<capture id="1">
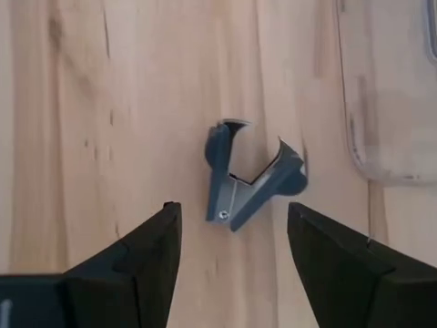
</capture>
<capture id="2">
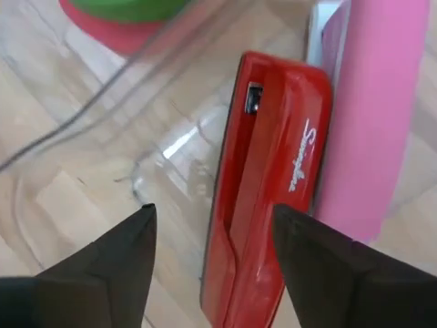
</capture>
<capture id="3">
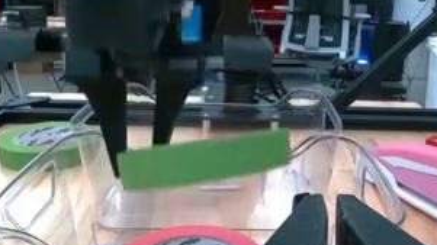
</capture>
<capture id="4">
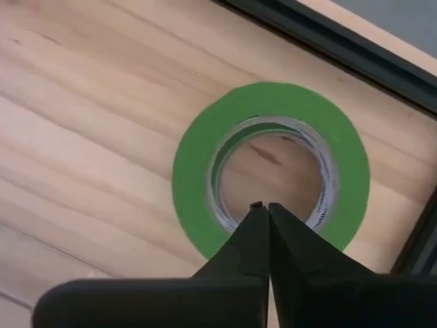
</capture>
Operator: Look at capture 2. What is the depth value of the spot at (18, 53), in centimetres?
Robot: 23.8 cm
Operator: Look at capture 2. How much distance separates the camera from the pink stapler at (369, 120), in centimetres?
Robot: 14.6 cm
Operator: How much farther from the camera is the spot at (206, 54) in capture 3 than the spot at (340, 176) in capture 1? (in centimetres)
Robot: 14.8 cm
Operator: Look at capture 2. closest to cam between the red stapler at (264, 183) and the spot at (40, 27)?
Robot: the red stapler at (264, 183)
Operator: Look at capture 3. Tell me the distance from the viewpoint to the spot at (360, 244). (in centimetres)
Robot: 7.6 cm
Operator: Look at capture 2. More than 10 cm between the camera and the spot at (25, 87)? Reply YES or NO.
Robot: YES
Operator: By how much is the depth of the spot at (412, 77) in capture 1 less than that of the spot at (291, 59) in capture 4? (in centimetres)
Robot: 3.7 cm
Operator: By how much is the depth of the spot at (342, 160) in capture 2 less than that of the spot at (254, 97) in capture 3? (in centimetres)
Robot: 60.7 cm
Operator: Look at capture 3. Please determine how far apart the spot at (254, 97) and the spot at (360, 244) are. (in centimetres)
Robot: 68.5 cm
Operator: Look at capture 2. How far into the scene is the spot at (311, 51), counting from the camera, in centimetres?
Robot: 20.6 cm
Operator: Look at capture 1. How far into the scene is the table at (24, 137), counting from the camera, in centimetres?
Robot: 15.4 cm
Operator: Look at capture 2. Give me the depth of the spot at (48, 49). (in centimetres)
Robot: 23.5 cm
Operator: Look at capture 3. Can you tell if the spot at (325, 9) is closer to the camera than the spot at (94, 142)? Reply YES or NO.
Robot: NO
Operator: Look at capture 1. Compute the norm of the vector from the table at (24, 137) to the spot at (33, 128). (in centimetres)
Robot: 0.6 cm
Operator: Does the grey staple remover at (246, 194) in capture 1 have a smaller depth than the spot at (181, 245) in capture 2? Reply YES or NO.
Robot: YES
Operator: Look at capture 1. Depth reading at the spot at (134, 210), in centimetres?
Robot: 15.9 cm
